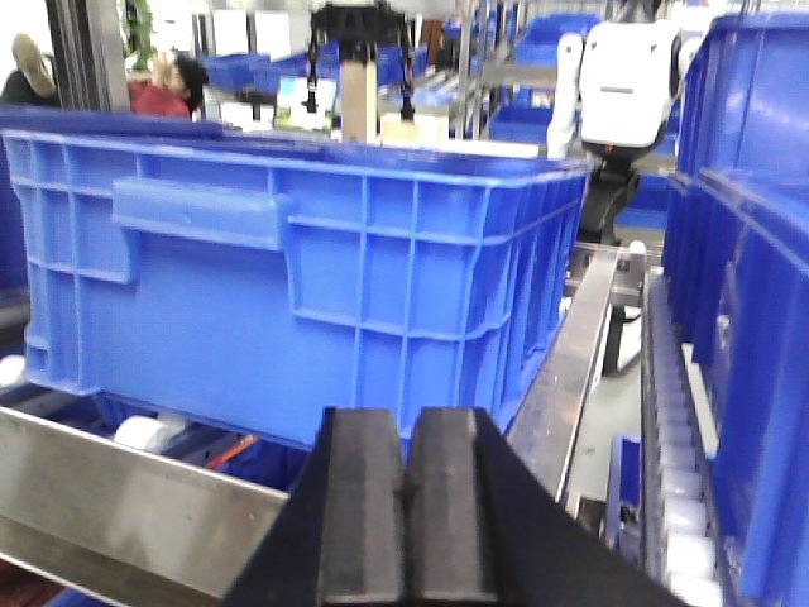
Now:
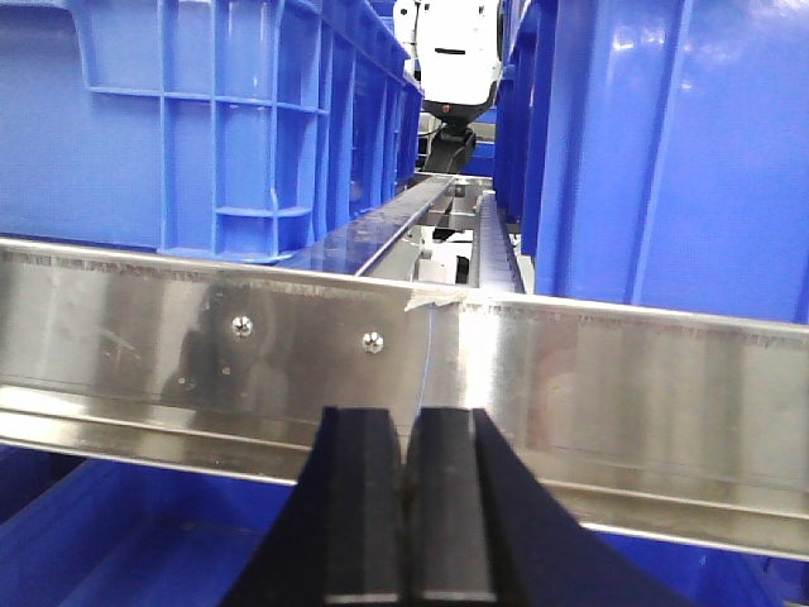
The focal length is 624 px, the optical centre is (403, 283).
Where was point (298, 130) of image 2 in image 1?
[482, 344]
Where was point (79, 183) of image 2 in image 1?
[277, 387]
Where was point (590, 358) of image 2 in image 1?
out of view
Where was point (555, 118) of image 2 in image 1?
[777, 407]
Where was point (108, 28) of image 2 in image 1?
[314, 261]
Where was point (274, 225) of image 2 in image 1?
hidden
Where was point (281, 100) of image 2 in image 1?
[469, 330]
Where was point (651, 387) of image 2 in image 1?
out of view
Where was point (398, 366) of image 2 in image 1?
out of view
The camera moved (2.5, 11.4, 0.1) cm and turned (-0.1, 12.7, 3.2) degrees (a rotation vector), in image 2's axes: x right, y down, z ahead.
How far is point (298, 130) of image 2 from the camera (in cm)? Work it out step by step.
Same point in image 1: (482, 344)
Lens distortion: small
With the camera's turn undone = (482, 344) rotated by (0.1, -12.7, -3.2) degrees = (346, 342)
Disparity in y = 342 − 130 = 212 px
Pixels from centre = 342 − 283 = 59 px
Depth = (focal length × move down − pixels from centre × move ahead) / disparity = (624 × 11.4 − 59 × 0.1) / 212 = (7113.6 − 5.9) / 212 = 7107.7 / 212 = 33.5 cm
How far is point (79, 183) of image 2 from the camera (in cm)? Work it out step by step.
Same point in image 1: (277, 387)
Lens distortion: small
With the camera's turn undone = (277, 387) rotated by (0.1, -12.7, -3.2) degrees = (130, 405)
Disparity in y = 405 − 183 = 222 px
Pixels from centre = 405 − 283 = 122 px
Depth = (focal length × move down − pixels from centre × move ahead) / disparity = (624 × 11.4 − 122 × 0.1) / 222 = (7113.6 − 12.2) / 222 = 7101.4 / 222 = 32.0 cm
